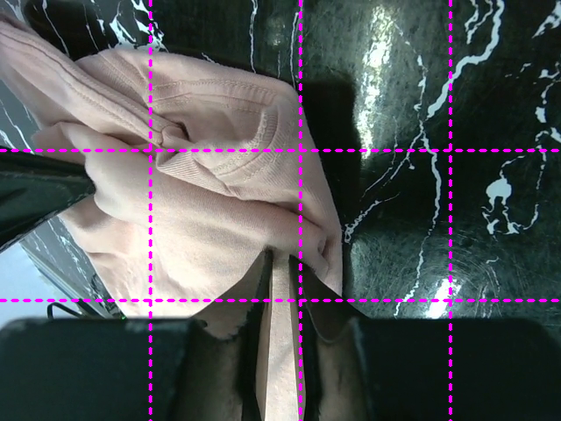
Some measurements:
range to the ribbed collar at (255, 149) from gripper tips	55 millimeters
